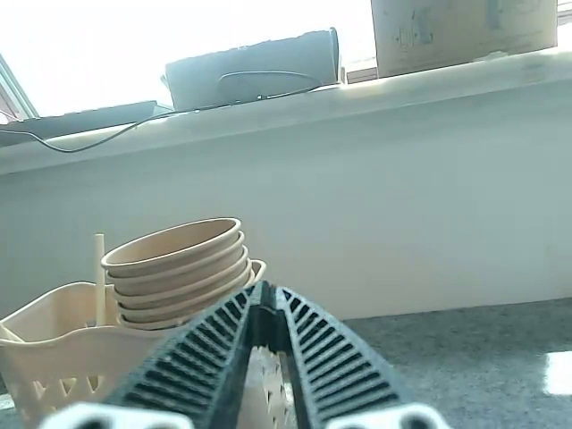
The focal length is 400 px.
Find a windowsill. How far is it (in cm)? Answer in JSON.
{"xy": [547, 66], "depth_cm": 38.8}
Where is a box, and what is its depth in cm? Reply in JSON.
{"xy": [422, 35], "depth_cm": 45.6}
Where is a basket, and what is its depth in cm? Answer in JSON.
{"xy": [60, 361], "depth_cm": 20.5}
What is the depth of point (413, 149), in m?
0.45
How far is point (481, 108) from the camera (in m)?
0.43
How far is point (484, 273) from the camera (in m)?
0.47
